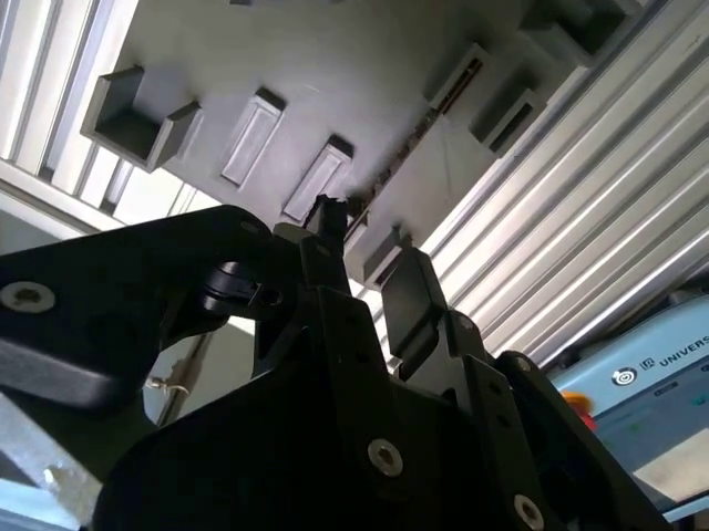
Q: The surface at <246, 30> is how far from the camera?
A: 22.6 centimetres
Q: Could you check which is nearer to the camera, the surface at <489, 218> or the surface at <507, 129>?
A: The surface at <507, 129>
Q: Judging by depth only, is the surface at <191, 247> nearer to the viewer than the surface at <681, 449>?
A: Yes
